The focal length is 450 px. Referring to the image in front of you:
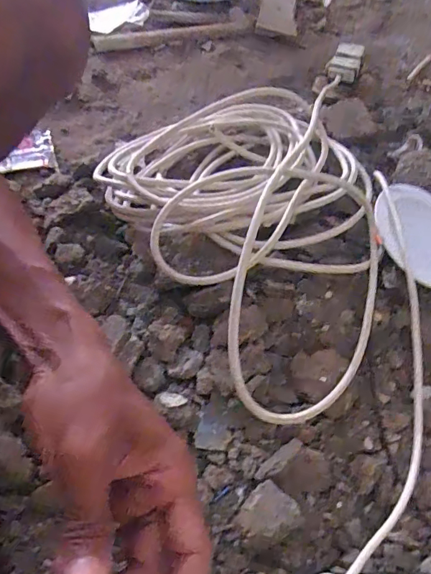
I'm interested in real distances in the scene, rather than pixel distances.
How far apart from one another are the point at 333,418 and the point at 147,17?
896 mm

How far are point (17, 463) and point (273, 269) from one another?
40.1 cm

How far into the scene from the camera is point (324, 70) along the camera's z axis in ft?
2.92

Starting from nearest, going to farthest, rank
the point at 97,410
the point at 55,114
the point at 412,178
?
1. the point at 97,410
2. the point at 412,178
3. the point at 55,114

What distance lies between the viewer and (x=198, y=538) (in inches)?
8.81

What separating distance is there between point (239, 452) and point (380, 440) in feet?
0.58

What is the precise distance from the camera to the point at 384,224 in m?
0.63

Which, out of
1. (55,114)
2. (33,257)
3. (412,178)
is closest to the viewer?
(33,257)

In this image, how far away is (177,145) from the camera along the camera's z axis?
764 millimetres

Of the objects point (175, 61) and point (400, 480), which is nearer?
point (400, 480)

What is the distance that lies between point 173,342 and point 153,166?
32.9 centimetres

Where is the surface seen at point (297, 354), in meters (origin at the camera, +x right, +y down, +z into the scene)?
(0.111, 0.089, 0.588)

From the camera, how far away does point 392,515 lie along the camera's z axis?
495 mm

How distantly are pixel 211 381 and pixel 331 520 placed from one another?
0.21 metres

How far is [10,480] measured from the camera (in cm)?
50.1

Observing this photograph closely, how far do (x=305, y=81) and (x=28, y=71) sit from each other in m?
0.57

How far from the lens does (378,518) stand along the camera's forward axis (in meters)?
0.50

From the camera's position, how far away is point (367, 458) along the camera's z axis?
53.2cm

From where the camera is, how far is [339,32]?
1023 mm

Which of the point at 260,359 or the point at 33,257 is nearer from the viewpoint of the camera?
the point at 33,257

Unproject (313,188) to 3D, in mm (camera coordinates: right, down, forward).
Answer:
(144, -141, 636)

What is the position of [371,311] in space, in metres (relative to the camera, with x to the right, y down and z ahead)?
(0.223, 0.035, 0.619)

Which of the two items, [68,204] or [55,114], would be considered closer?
[68,204]
